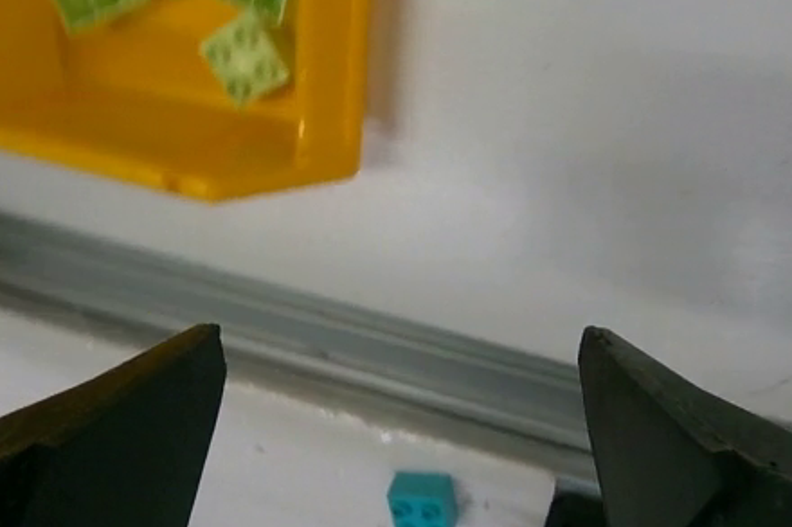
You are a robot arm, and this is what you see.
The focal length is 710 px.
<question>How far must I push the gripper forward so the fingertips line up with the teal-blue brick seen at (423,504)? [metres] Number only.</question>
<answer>0.059</answer>
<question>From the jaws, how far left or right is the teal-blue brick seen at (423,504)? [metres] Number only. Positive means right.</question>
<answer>+0.004</answer>
